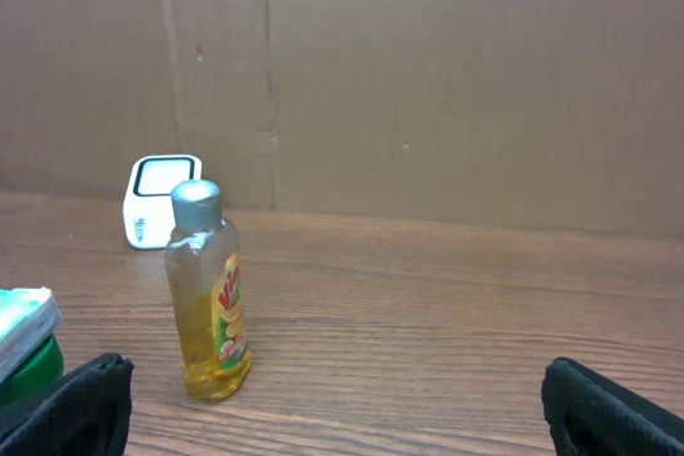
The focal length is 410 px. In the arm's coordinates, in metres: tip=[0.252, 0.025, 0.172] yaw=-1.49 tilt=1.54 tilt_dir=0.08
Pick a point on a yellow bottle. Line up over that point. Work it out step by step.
Yellow bottle: pixel (203, 246)
Going straight down, the gripper lands: below the picture
Offset right in the picture ≈ -0.093 m
Offset up in the picture ≈ 0.167 m
Picture right, in the arm's axes = (cos(yaw), sin(yaw)) = (cos(-1.49), sin(-1.49)) = (0.081, -0.997)
Picture up, in the arm's axes = (-sin(yaw), cos(yaw)) = (0.997, 0.081)
Move = offset right × picture right + offset up × picture up = -0.093 × (0.081, -0.997) + 0.167 × (0.997, 0.081) = (0.159, 0.106) m
New position = tip + move = (0.252, 0.025) + (0.159, 0.106) = (0.411, 0.131) m
Distance to move = √(0.159² + 0.106²) = 0.191 m
Lined up before the move (within 0.02 m)? 0.191 ≥ 0.02, so no
